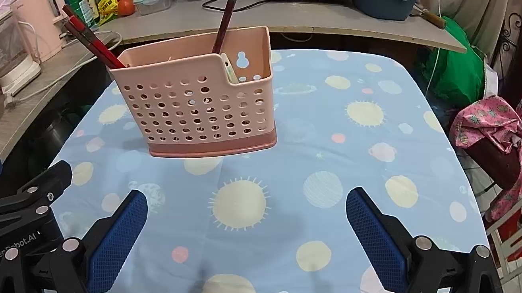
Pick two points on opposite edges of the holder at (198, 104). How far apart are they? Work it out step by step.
Real size ≈ 16.0 cm
Edge pixels: (187, 36), (205, 156)
Apparent size = sqrt((205 - 187)^2 + (156 - 36)^2) = 121 px
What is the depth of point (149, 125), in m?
0.30
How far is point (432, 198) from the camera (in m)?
0.23
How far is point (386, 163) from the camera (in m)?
0.28
